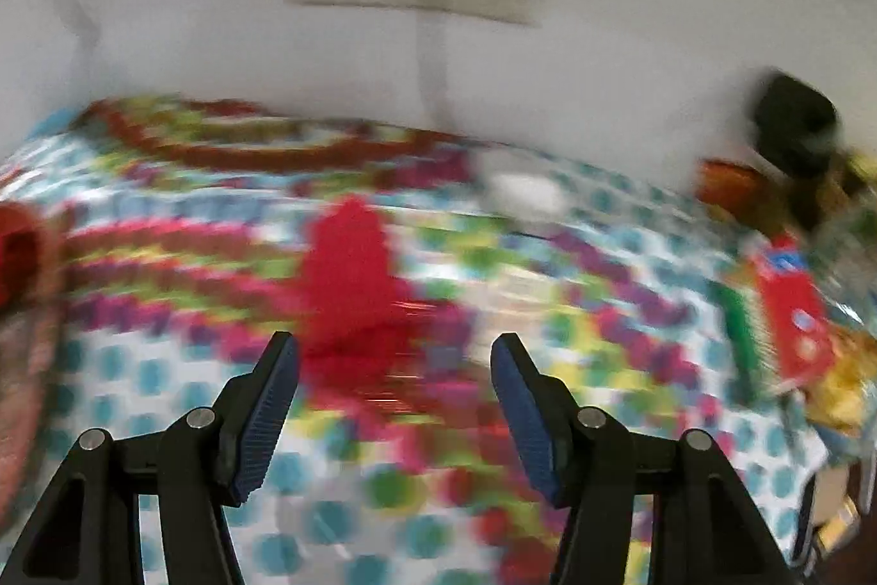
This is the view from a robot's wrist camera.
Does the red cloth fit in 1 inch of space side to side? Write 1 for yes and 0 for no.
0
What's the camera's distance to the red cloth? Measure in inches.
7.3 inches
